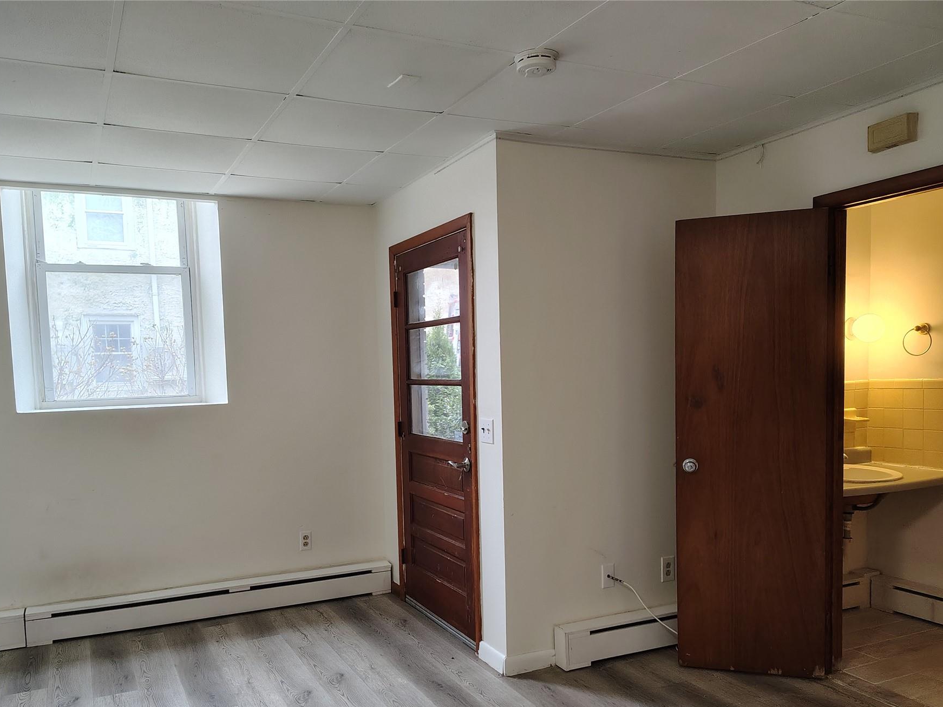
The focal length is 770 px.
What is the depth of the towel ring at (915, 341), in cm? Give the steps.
Opposite edges: (917, 324), (917, 357)
Physical size ≈ 17.1 cm
Size in pixels = 357 - 324 = 33 px
Depth = focal length × physical size / size in pixels = 770 × 17.1 / 33 = 399.0 cm
